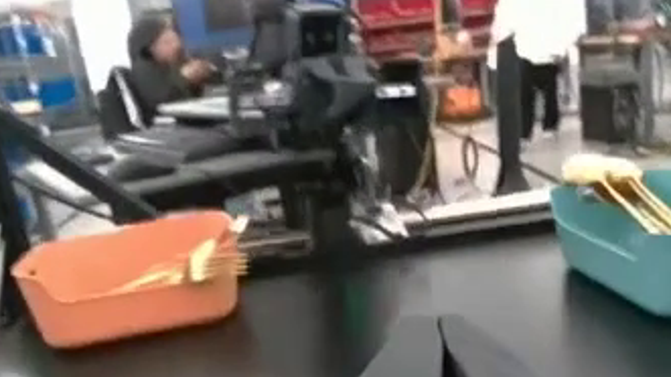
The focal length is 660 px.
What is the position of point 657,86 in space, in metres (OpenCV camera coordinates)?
(1.881, -0.597, 3.752)

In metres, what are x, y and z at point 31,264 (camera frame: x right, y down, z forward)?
(-0.307, 0.078, 0.680)

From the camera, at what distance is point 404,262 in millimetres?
712

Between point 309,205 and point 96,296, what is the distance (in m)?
0.263

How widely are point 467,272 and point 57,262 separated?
43.2 centimetres

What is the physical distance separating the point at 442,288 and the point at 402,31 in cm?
332.4

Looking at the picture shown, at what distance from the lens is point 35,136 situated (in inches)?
28.79

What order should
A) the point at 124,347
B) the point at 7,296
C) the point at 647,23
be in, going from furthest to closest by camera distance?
the point at 647,23 > the point at 7,296 > the point at 124,347

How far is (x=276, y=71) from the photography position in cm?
60.7

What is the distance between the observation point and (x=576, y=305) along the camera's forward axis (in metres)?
0.560

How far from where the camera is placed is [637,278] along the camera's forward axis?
51.5 cm

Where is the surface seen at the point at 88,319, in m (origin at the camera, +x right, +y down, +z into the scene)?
(-0.224, 0.119, 0.603)

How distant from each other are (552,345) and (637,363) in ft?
0.212

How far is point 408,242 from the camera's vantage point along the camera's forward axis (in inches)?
30.05

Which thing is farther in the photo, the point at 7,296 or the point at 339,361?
the point at 7,296

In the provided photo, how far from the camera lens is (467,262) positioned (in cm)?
69.0

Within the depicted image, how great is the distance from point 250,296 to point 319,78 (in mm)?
234

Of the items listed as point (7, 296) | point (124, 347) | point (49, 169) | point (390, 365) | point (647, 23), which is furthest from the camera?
point (647, 23)

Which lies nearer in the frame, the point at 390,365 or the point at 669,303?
the point at 390,365

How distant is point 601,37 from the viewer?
12.525 ft

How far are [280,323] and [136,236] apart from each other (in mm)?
227

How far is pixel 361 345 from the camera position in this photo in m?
0.535
